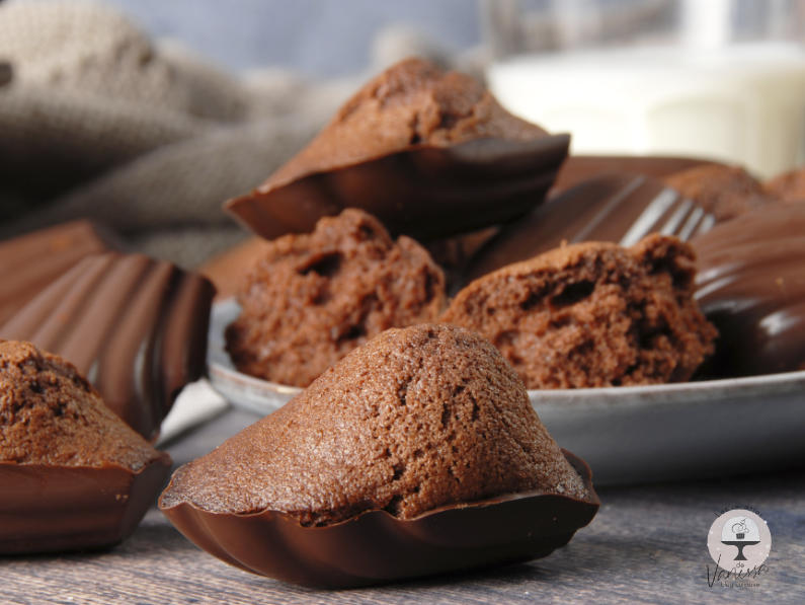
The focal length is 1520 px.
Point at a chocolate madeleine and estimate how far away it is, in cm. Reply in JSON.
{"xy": [411, 162], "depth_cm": 30.9}
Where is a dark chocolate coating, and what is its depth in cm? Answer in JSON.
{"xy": [390, 538], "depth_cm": 23.5}
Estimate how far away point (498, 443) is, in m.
0.238
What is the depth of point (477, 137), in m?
0.315
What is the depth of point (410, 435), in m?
0.238
